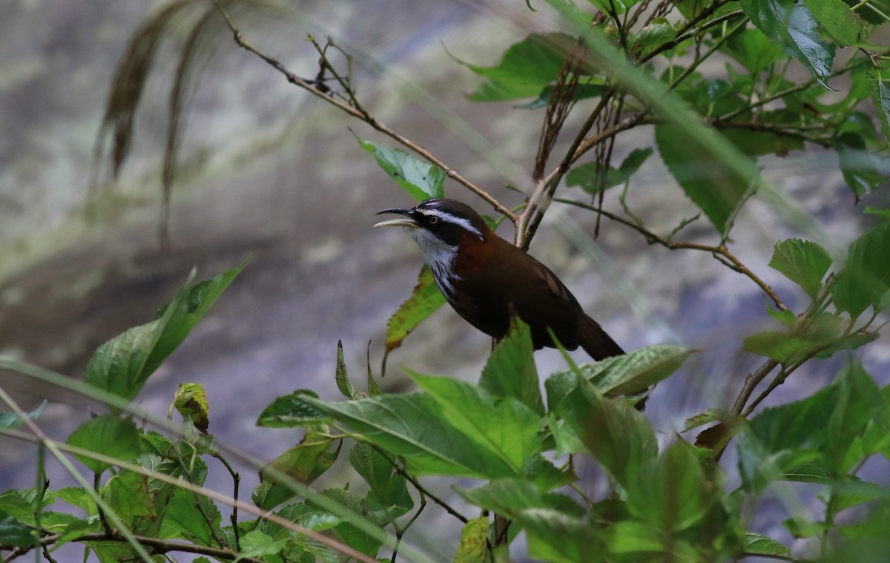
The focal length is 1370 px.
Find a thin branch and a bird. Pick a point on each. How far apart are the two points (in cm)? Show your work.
Thin branch: at (694, 246), depth ≈ 87.9 cm
Bird: at (497, 280), depth ≈ 94.6 cm
Gap across the image ≈ 12.7 cm
Depth gap = 94.6 - 87.9 = 6.7 cm
Straight-line distance = √(gap across the image² + depth gap²) = √(12.7² + 6.7²) = 14.4 cm
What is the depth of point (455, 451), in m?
0.617
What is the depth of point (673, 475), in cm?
57.6
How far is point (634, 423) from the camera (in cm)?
60.4
